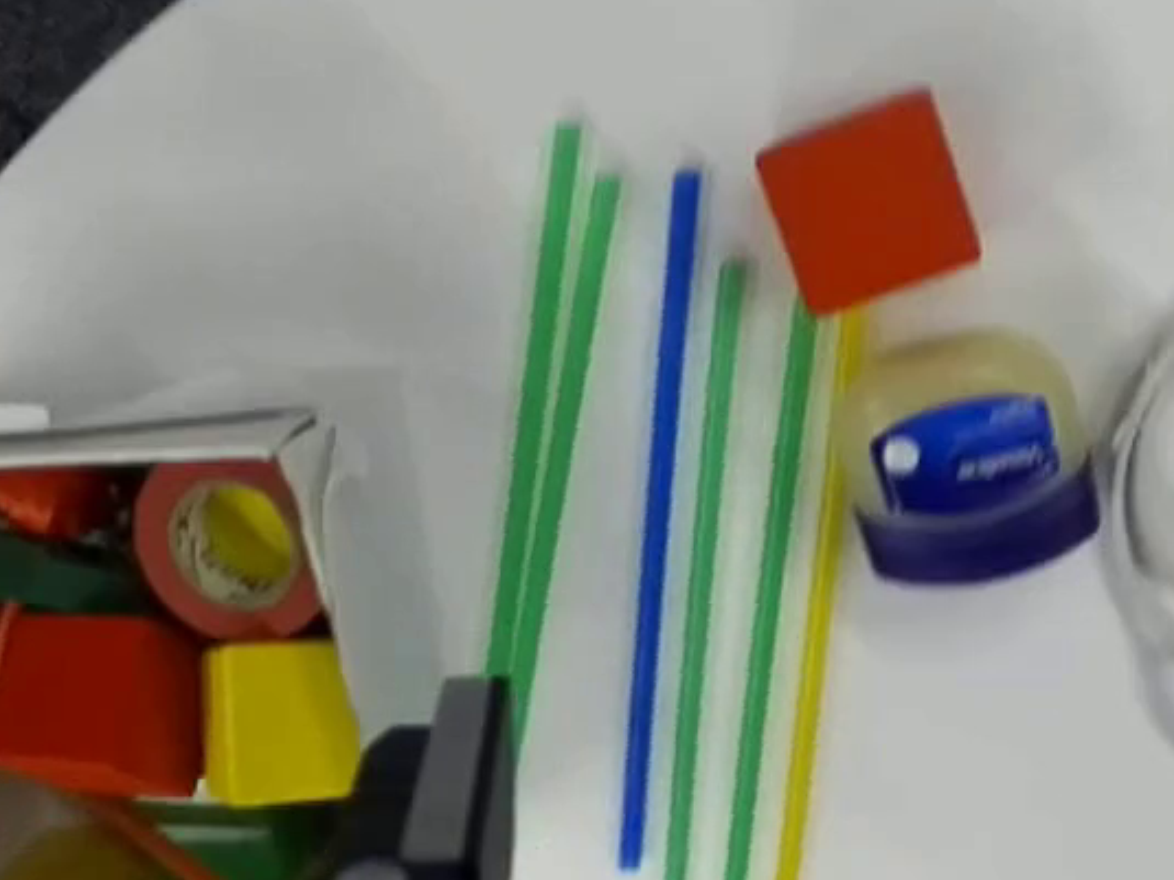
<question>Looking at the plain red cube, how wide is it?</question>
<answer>About 5.1 cm</answer>
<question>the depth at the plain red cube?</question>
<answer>About 40.9 cm</answer>
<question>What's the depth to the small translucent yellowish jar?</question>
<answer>About 43.3 cm</answer>
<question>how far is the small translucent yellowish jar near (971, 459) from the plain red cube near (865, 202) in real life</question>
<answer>About 8.0 cm</answer>
